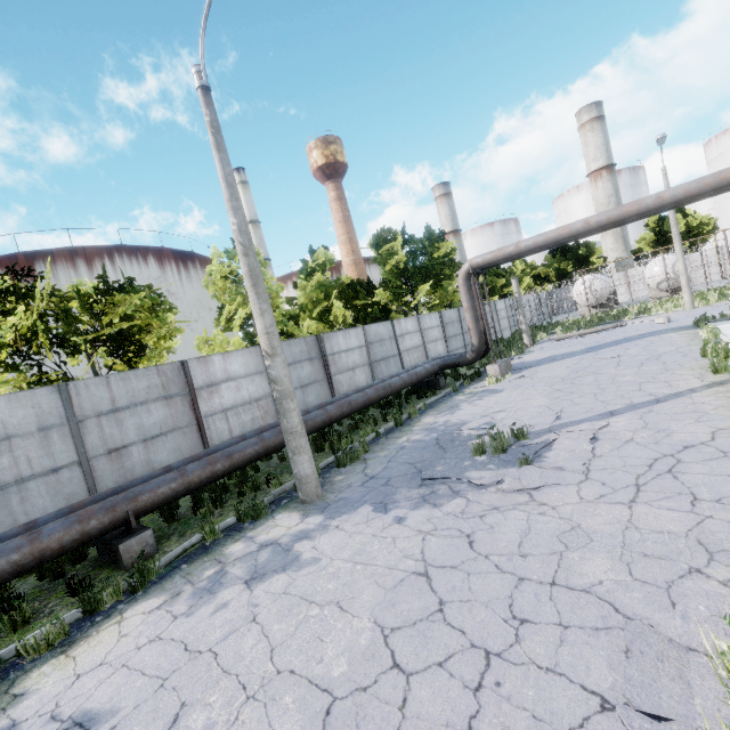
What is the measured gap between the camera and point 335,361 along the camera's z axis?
1578 cm

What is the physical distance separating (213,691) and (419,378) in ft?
41.4

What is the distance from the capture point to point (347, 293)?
20.9 m

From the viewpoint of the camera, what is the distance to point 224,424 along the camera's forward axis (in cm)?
1159

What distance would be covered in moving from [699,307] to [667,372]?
1766cm

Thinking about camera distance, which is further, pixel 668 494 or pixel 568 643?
pixel 668 494

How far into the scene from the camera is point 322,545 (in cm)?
578

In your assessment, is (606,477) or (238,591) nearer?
(238,591)

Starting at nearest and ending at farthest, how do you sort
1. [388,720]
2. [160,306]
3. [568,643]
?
[388,720]
[568,643]
[160,306]

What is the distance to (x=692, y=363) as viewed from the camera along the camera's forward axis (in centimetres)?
1083

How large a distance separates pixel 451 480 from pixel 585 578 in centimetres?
321

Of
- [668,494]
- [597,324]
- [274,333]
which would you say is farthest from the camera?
[597,324]

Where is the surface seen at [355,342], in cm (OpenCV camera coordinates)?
(-45, -103, 1691)

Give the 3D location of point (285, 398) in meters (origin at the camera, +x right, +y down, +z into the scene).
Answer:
(-1.61, 0.68, 7.43)

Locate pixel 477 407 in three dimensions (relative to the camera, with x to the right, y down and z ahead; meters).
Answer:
(3.66, 1.39, 11.88)

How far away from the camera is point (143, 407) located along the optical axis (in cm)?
978

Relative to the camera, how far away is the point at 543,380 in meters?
13.4

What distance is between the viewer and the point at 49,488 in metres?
8.14

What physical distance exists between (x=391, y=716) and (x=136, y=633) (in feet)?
12.3

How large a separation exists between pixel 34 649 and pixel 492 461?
770cm

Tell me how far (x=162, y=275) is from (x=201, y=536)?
7692 cm

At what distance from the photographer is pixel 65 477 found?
27.5ft

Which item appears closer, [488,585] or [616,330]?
[488,585]
